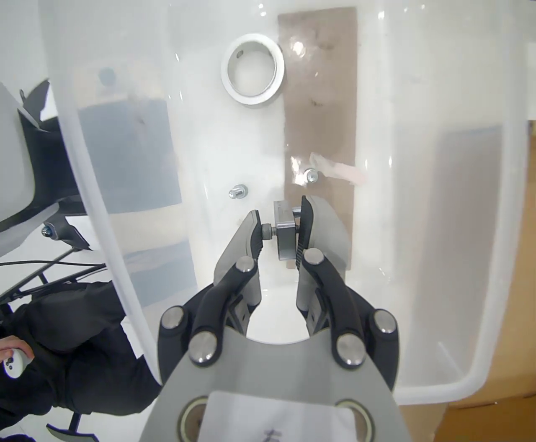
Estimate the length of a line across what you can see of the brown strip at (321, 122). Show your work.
Actual size: about 5.7 cm
Edges: (285, 124), (355, 122)
Size in the image = sqrt((355 - 285)^2 + (124 - 122)^2) = 70 px
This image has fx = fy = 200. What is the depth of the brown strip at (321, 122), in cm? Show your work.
Depth = focal length * actual size / size in the image = 200 * 5.7 / 70 = 16.3 cm
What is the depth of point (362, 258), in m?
0.193
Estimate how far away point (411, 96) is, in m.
0.153
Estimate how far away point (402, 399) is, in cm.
10.9
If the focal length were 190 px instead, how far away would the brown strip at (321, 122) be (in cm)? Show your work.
Depth = focal length * actual size / size in the image = 190 * 5.7 / 70 = 15.5 cm
